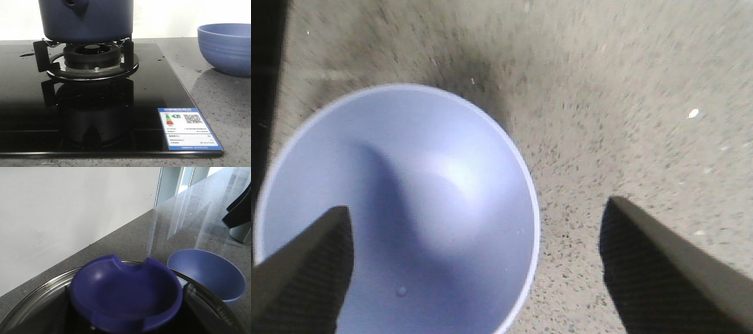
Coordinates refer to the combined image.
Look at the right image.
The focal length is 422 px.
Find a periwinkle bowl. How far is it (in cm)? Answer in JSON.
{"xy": [398, 203], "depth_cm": 28.1}
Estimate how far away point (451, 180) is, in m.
0.281
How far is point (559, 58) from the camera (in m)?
0.304
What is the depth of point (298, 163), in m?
0.237
